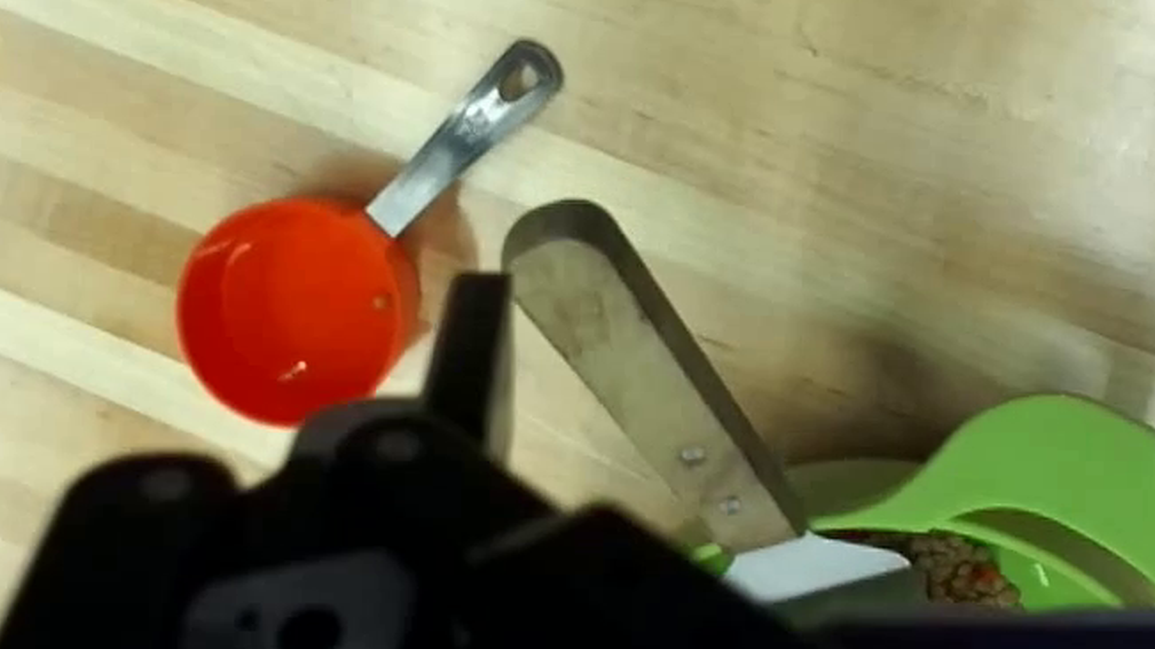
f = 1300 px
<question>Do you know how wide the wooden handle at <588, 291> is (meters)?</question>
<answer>My estimate is 0.026 m.</answer>
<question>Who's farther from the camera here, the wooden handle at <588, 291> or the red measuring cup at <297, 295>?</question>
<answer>The red measuring cup is more distant.</answer>
